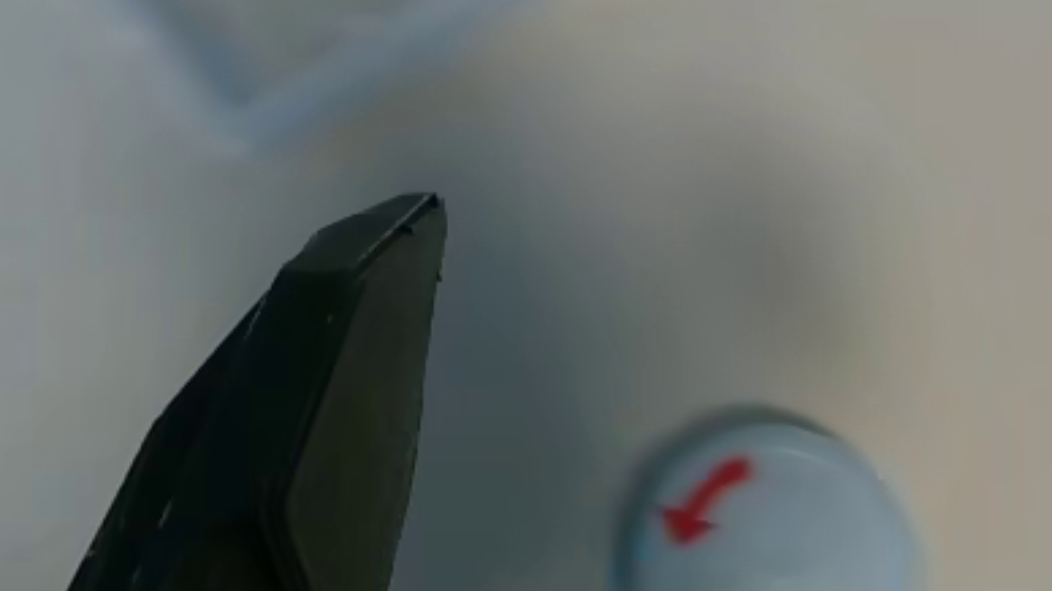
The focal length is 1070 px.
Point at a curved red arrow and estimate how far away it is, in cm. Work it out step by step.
Location: (687, 521)
Edges: (667, 533), (750, 467)
Size in the image = √((750 - 667)² + (533 - 467)²) = 106 px
Real size ≈ 1.9 cm
Depth = focal length · real size / size in the image = 1070 · 1.9 / 106 = 19.2 cm
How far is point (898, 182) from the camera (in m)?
0.227
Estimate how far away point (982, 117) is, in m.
0.236
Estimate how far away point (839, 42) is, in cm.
24.0
